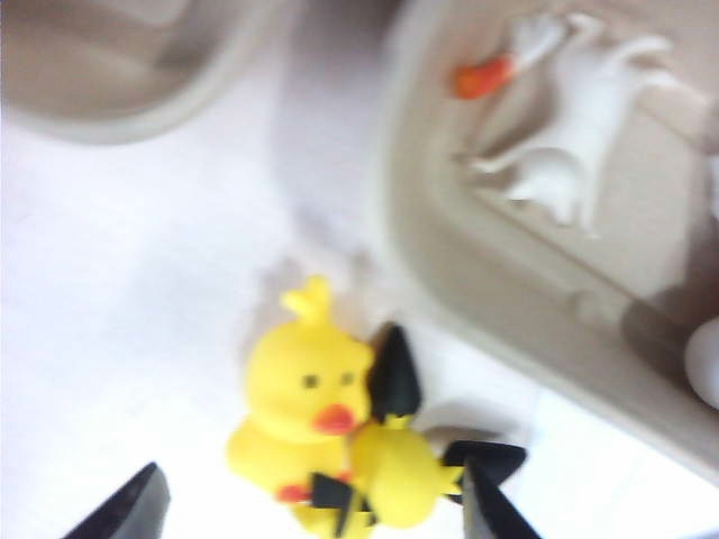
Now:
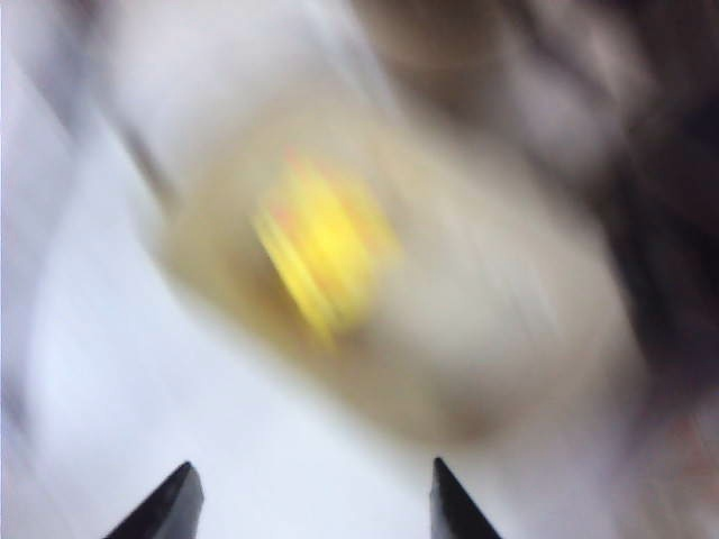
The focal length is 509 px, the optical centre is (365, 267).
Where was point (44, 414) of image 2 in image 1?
out of view
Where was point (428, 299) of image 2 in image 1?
out of view
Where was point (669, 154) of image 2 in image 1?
out of view
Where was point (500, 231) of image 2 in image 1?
out of view
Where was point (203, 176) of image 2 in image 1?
out of view
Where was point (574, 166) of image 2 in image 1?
out of view
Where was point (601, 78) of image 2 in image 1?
out of view
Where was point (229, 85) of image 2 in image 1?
out of view
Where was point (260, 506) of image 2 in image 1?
out of view
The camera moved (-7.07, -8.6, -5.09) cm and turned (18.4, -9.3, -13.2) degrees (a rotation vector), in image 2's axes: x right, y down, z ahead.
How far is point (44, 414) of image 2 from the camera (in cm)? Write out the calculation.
Match in image 1: out of view, so can't triangulate
Depth ~ 25.1 cm
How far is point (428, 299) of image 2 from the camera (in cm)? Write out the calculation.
Match in image 1: out of view, so can't triangulate
Depth ~ 22.9 cm
